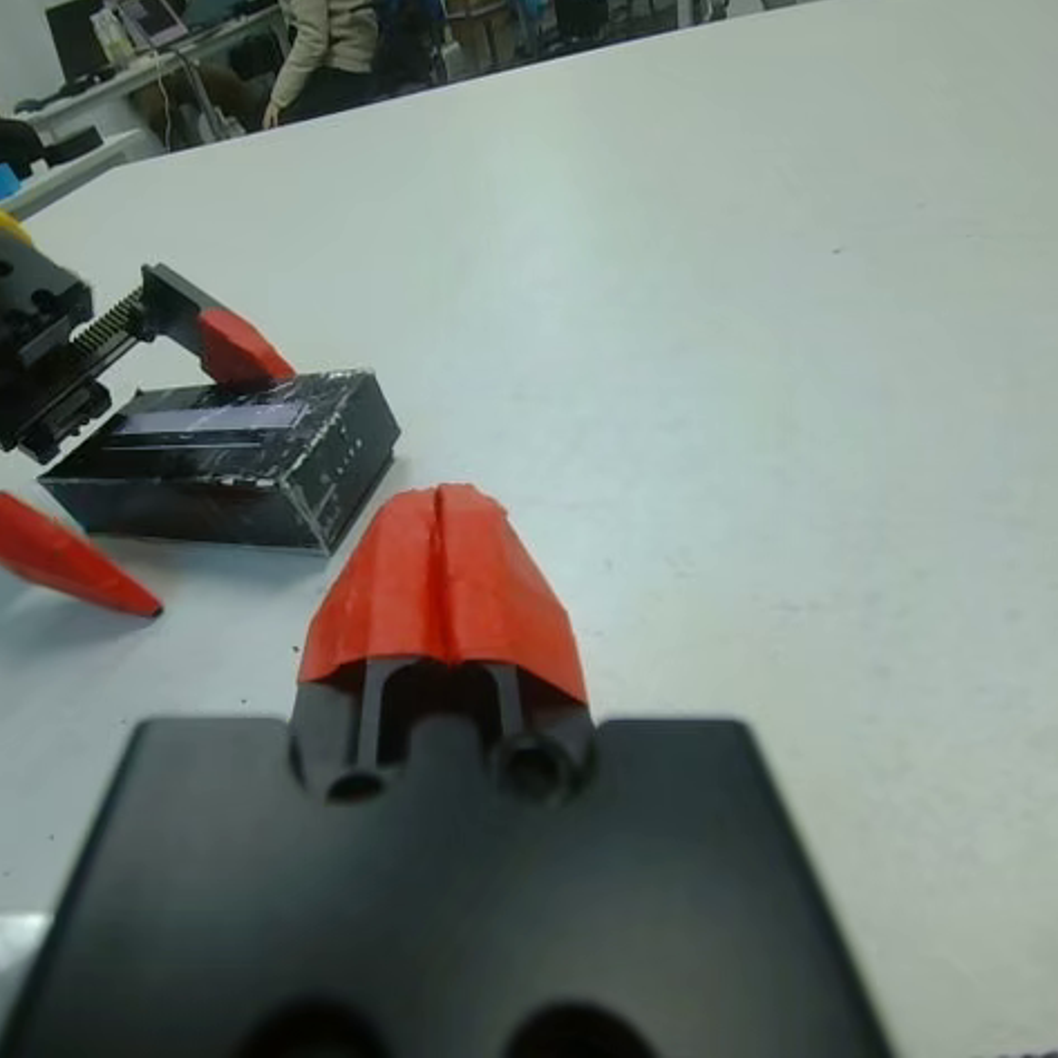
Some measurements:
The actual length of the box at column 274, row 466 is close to 11.4 centimeters.
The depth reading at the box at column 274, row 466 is 18.4 centimeters.
